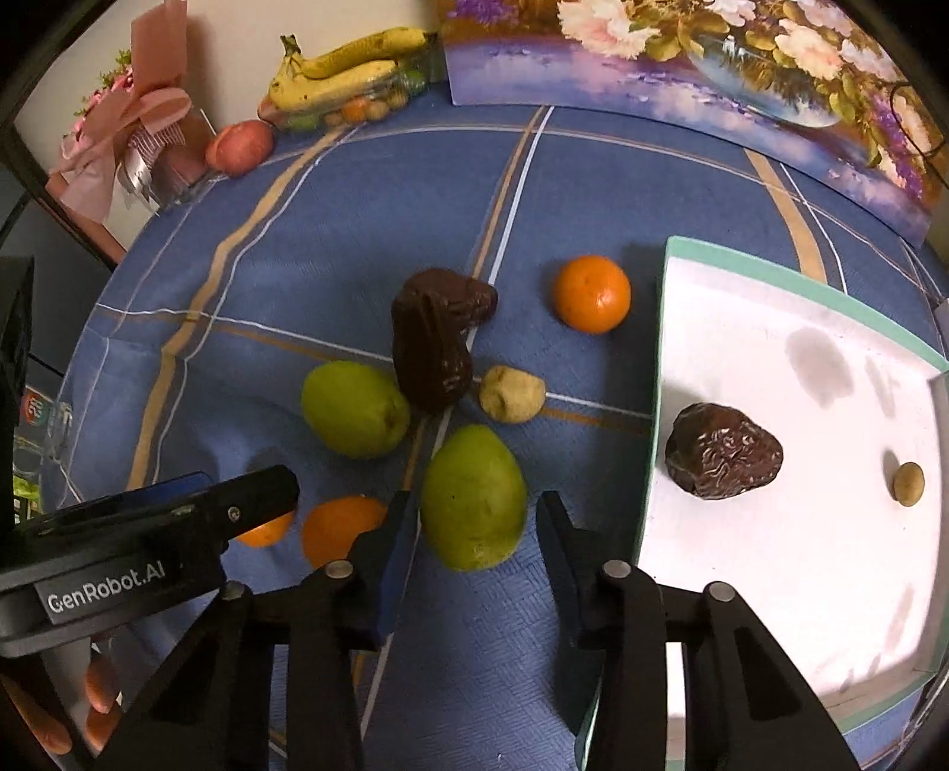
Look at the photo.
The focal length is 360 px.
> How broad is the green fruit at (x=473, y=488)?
1.4 inches
